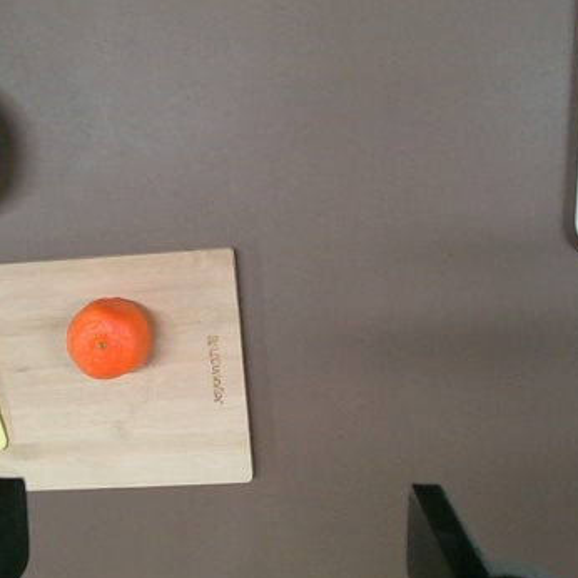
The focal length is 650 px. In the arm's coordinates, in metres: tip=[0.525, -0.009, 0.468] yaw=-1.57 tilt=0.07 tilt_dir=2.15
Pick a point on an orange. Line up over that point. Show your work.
Orange: pixel (111, 338)
Where the gripper would land: (277, 277)
Error right in the picture ≈ -0.147 m
Error up in the picture ≈ -0.044 m
Picture right, in the arm's axes = (cos(yaw), sin(yaw)) = (cos(-1.57), sin(-1.57)) = (0.001, -1.000)
Picture up, in the arm's axes = (-sin(yaw), cos(yaw)) = (1.000, 0.001)
Move = error right × picture right + error up × picture up = -0.147 × (0.001, -1.000) + (-0.044) × (1.000, 0.001) = (-0.044, 0.147) m
Goal = tip + move = (0.525, -0.009) + (-0.044, 0.147) = (0.481, 0.138) m
Length of the move = √((-0.044)² + 0.147²) = 0.153 m
Lined up already (within 0.02 m)? 0.153 ≥ 0.02, so no
